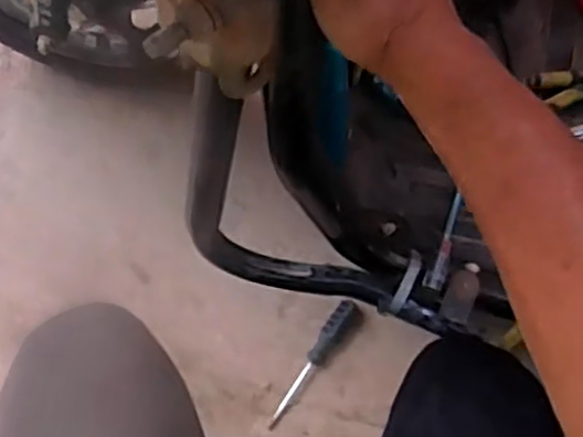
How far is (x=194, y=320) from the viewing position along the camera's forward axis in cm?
100.7

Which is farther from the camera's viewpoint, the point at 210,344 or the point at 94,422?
the point at 210,344

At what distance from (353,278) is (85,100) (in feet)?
2.15

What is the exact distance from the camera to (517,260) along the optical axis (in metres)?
0.31

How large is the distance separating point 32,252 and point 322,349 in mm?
472

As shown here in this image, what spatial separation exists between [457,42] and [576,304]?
0.422ft

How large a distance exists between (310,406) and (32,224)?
0.51m

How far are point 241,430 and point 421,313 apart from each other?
1.131 feet

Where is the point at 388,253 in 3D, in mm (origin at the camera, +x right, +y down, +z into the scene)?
(95, 34, 718)

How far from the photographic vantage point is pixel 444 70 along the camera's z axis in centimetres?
32.4

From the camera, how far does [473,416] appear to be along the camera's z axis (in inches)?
24.92

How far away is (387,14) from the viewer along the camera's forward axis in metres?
0.33

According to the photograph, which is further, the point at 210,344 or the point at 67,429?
the point at 210,344

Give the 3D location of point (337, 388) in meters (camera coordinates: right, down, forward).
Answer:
(0.060, 0.220, 0.954)

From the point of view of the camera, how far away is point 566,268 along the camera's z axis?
0.29m

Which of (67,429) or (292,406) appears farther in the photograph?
(292,406)

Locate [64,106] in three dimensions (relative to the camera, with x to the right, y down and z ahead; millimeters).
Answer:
(-357, -177, 1169)

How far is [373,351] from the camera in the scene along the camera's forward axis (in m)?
0.96

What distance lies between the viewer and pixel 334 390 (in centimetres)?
95.4

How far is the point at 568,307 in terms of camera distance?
0.29 m

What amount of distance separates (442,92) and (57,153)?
0.94m
